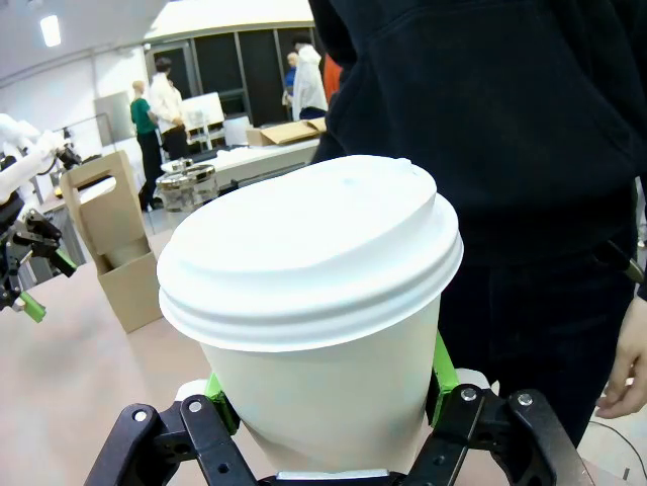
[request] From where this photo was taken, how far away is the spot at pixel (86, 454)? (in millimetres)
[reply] 261 millimetres or so.
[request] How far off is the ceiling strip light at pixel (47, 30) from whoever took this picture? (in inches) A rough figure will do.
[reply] Close to 111 inches.
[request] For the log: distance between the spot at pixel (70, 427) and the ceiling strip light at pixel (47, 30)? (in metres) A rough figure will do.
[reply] ~4.76 metres
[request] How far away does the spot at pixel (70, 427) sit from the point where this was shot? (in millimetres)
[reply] 291 millimetres, roughly.
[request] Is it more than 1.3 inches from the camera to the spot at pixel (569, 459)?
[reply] Yes.
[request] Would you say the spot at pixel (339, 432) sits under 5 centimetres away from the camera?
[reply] No.
